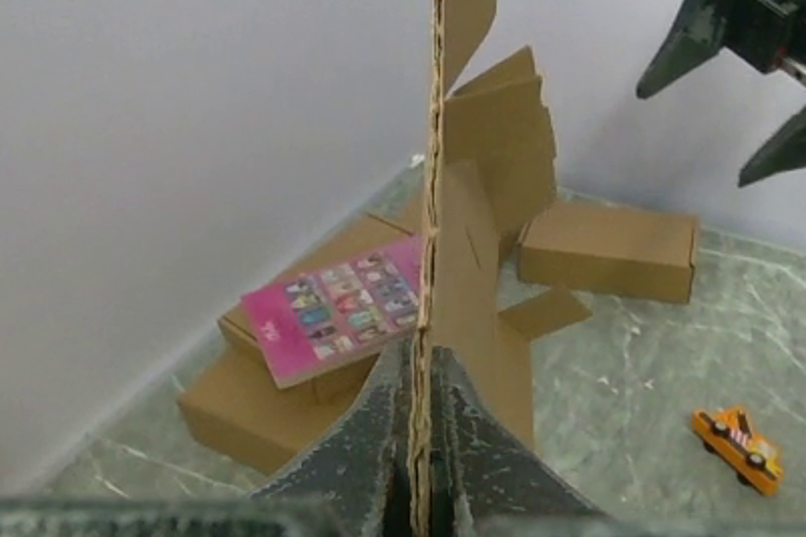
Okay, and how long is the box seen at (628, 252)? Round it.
roughly 18cm
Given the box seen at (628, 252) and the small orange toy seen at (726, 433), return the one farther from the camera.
the box
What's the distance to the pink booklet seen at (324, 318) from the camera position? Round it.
roughly 70cm
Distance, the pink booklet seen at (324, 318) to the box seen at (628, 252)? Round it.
roughly 32cm
